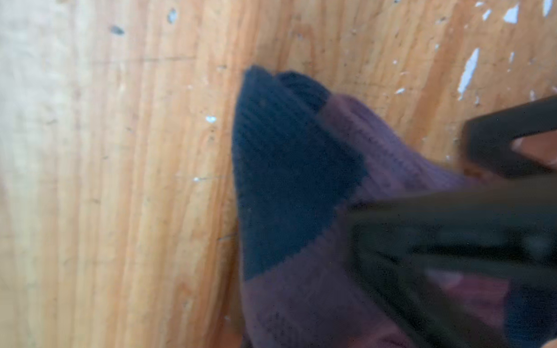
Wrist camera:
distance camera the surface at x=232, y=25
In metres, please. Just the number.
0.077
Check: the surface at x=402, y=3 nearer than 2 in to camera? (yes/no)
No
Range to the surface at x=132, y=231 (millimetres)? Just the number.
93
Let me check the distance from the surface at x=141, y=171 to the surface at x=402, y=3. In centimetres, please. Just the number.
8.9
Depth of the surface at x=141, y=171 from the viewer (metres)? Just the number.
0.086
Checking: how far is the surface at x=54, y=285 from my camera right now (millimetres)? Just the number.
93
